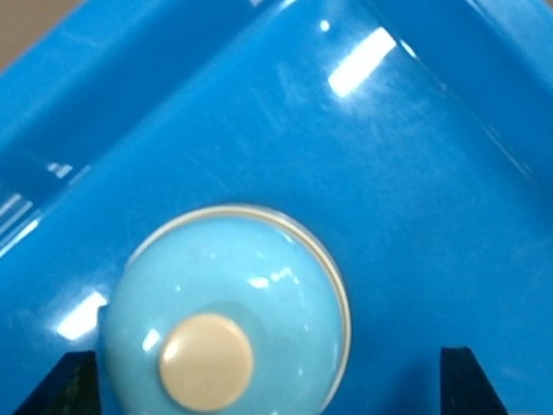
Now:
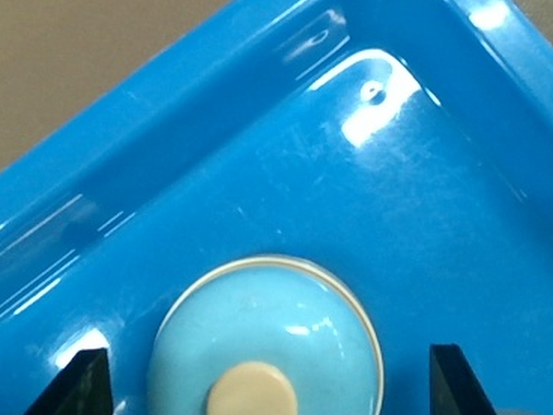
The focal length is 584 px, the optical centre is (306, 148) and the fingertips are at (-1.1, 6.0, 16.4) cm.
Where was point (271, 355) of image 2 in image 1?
[225, 306]
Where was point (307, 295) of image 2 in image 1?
[265, 244]
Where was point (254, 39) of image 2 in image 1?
out of view
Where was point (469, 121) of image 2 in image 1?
[432, 54]
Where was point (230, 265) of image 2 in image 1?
[188, 216]
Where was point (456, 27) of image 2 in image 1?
out of view
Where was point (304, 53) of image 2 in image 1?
out of view
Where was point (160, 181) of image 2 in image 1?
[111, 131]
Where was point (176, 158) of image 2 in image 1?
[125, 106]
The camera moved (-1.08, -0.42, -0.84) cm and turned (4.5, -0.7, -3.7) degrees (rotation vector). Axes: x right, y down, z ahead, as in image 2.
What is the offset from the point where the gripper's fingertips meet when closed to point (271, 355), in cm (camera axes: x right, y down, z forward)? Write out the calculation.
Same point in image 1: (225, 306)
Lens distortion: small
Corrected for the turn = (225, 306) rotated by (-4.5, 0.7, 3.7) degrees = (219, 351)
Parallax in x = 219 − 271 = -52 px
Pixels from centre = 219 − 306 = -87 px
Depth = (focal length × move right − pixels from centre × move ahead) / parallax = (584 × (-1.08) − (-87) × (-0.84)) / (-52) = (-630.72 − 73.08) / (-52) = -703.8 / (-52) = 13.5 cm
Right of the camera = (x − centre x) × depth / focal length = (271 − 306) × 13.5 / 584 = -0.8 cm
Down from the camera = (y − centre y) × depth / focal length = (355 − 148) × 13.5 / 584 = 4.8 cm
From the fingertips = (right, down, depth) − fingertips = (-0.8, 4.8, 13.5) − (-1.1, 6.0, 16.4) = (0.3, -1.2, -2.9) cm
Between the fingers? maybe
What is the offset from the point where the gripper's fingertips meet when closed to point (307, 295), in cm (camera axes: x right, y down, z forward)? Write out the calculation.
Same point in image 1: (265, 244)
Lens distortion: small
Corrected for the turn = (265, 244) rotated by (-4.5, 0.7, 3.7) degrees = (264, 289)
Parallax in x = 264 − 307 = -43 px
Pixels from centre = 264 − 306 = -42 px
Depth = (focal length × move right − pixels from centre × move ahead) / parallax = (584 × (-1.08) − (-42) × (-0.84)) / (-43) = (-630.72 − 35.28) / (-43) = -666 / (-43) = 15.5 cm
Right of the camera = (x − centre x) × depth / focal length = (307 − 306) × 15.5 / 584 = 0.0 cm
Down from the camera = (y − centre y) × depth / focal length = (295 − 148) × 15.5 / 584 = 3.9 cm
From the fingertips = (right, down, depth) − fingertips = (0.0, 3.9, 15.5) − (-1.1, 6.0, 16.4) = (1.1, -2.1, -0.9) cm
Between the fingers? no
